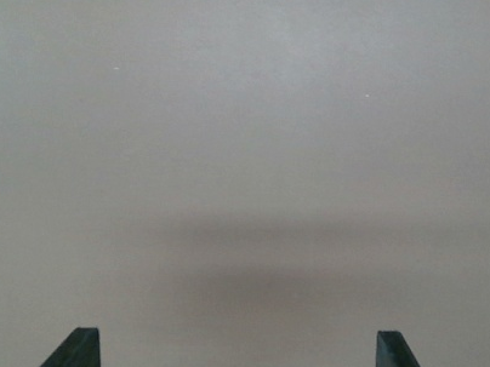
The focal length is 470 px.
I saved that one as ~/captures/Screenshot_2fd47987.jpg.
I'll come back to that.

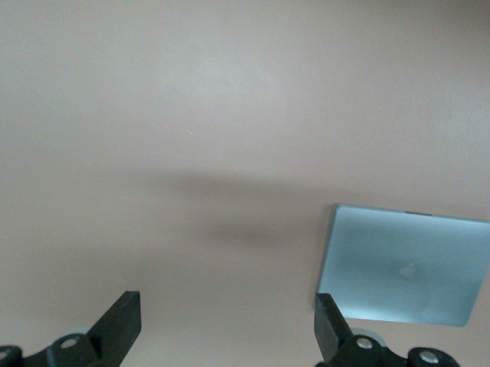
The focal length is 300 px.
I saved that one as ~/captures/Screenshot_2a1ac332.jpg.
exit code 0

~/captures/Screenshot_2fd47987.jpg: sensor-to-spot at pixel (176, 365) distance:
67.2cm
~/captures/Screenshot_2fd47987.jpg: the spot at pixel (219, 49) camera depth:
60.2cm
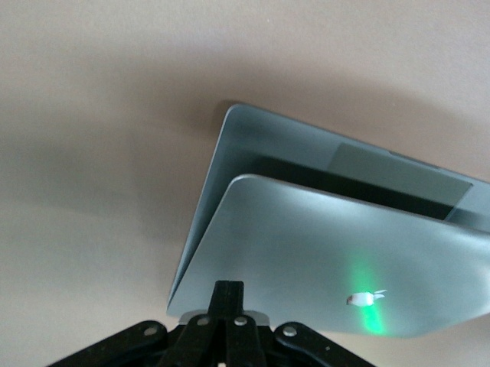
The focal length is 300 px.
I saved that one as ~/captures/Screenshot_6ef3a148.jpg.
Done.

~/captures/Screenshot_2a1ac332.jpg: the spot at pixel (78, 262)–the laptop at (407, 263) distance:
56.8cm
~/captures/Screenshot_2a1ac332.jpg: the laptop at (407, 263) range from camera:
52.6cm
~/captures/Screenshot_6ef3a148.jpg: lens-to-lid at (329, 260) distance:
22.3cm
